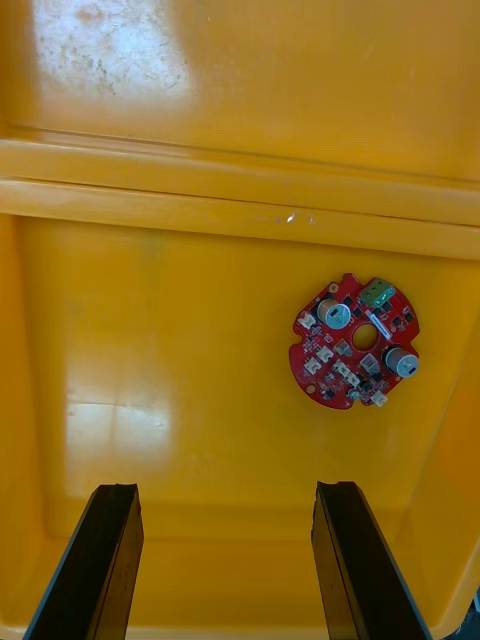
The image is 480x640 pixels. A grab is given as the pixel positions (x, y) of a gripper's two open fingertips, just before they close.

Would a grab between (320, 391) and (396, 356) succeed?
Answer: No

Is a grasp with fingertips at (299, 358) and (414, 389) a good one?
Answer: No

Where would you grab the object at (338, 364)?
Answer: [[295, 392], [417, 336]]

